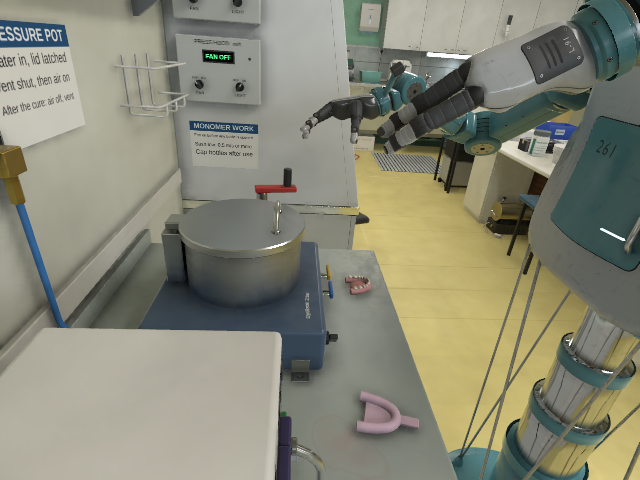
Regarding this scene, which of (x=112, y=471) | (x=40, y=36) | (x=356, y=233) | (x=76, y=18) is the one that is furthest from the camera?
(x=356, y=233)

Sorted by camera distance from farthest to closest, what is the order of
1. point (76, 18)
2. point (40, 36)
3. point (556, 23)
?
point (76, 18), point (40, 36), point (556, 23)

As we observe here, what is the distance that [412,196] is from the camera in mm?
4086

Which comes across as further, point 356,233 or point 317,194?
point 356,233

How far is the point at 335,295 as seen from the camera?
85.6 centimetres

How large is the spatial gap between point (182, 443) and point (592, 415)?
0.802 meters

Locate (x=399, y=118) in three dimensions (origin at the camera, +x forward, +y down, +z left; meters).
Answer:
(0.355, -0.113, -0.074)

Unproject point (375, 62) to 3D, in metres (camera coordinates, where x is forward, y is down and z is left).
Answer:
(5.711, -2.669, -0.835)

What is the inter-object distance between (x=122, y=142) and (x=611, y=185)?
948 millimetres

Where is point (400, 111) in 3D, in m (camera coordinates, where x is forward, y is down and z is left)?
(0.352, -0.119, -0.075)

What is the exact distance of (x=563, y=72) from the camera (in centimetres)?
30.3

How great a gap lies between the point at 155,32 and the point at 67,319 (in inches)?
31.44

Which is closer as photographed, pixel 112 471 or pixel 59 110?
pixel 112 471

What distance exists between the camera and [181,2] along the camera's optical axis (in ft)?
3.431

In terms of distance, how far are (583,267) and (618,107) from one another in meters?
0.254

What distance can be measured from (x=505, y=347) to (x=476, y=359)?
0.221 m

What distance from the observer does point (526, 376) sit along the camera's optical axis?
1868mm

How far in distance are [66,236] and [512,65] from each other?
2.324 ft

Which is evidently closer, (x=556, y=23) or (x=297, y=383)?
(x=556, y=23)

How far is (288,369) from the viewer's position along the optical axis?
0.646m

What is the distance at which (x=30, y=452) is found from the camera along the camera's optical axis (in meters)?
0.288

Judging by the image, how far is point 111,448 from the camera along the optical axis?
29.4cm

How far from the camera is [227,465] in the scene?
0.948 feet
